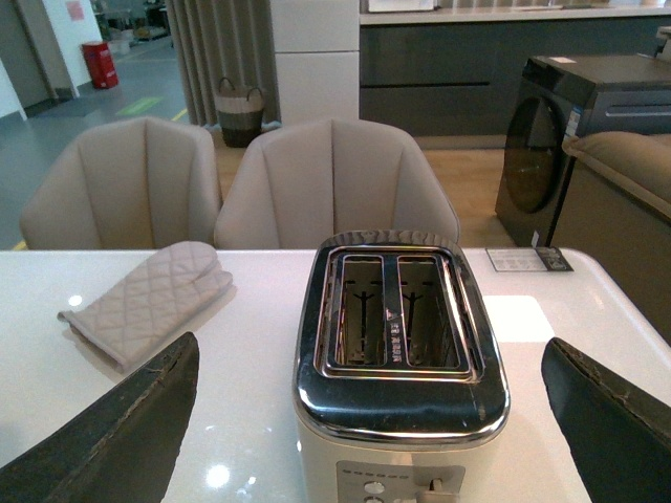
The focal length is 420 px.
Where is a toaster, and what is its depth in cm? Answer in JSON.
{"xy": [402, 395], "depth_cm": 27.6}
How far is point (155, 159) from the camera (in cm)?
95.8
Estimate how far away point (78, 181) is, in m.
0.97
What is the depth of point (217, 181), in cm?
90.9
